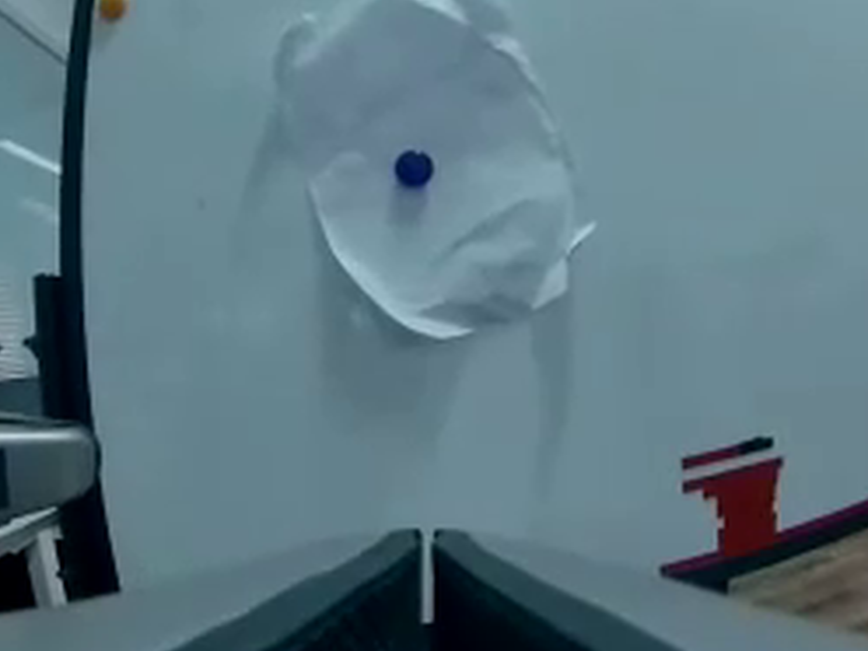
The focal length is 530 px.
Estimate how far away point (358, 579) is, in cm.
8.7
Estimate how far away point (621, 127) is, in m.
0.43
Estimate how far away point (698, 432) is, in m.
0.41
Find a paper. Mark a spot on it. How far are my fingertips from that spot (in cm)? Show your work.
Where the fingertips would meet: at (392, 522), depth ~ 10.7 cm
Paper: at (411, 68), depth ~ 41.7 cm
Ahead = object depth - fingertip depth = 41.7 - 10.7 = 31.0 cm
Right of the fingertips ~ -0.4 cm
Down from the fingertips ~ -22.3 cm
Distance = sqrt(ahead**2 + right**2 + down**2) = sqrt(31.0**2 + (-0.4)**2 + (-22.3)**2) = 38.2 cm
